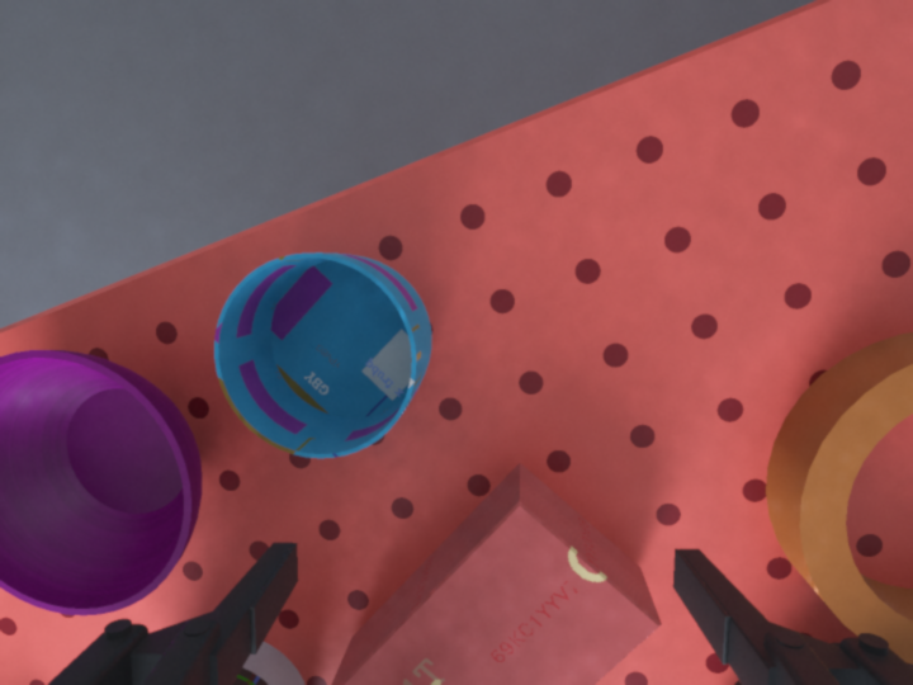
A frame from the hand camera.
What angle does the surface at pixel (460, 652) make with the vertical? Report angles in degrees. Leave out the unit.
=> 90
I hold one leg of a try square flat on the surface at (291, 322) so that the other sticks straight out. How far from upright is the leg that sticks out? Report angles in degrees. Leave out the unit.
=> 0
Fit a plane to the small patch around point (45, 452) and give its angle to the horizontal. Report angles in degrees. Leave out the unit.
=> 52
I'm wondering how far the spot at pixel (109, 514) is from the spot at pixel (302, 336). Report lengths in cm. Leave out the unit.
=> 10.5
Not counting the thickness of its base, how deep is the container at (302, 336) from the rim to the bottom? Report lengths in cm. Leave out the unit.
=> 3.4
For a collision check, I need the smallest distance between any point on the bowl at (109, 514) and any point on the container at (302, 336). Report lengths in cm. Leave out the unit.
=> 2.2
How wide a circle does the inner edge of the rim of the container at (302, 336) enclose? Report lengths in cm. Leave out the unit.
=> 5.7
